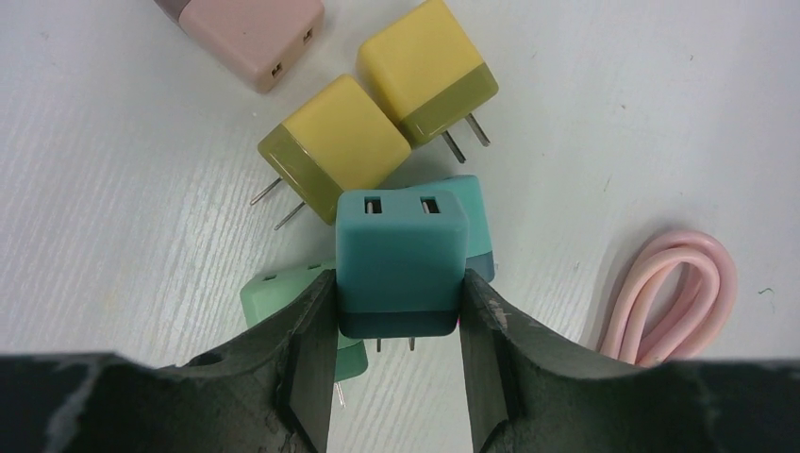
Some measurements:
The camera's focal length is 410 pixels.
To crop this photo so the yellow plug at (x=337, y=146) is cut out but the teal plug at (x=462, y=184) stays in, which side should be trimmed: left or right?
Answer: left
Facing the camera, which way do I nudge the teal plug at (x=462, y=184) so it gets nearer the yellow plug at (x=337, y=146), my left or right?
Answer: right
